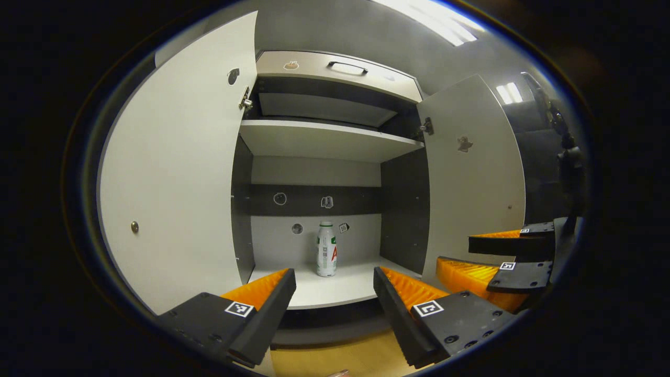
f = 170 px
Which of pixel (x=316, y=209) and the bottle @ (x=326, y=256) is at the greater distance from the camera?
pixel (x=316, y=209)

Estimate the camera's range to pixel (x=462, y=130).
around 27 cm

Need the closer of pixel (x=202, y=147) and pixel (x=244, y=217) to the camera.
pixel (x=202, y=147)

Is pixel (x=310, y=104) further away from the camera than pixel (x=436, y=190)? Answer yes or no.
yes

Pixel (x=333, y=194): less than 40 cm from camera? Answer yes or no.
no

Let me check the distance from pixel (x=316, y=209) to the bottle @ (x=326, y=256).
around 19 cm

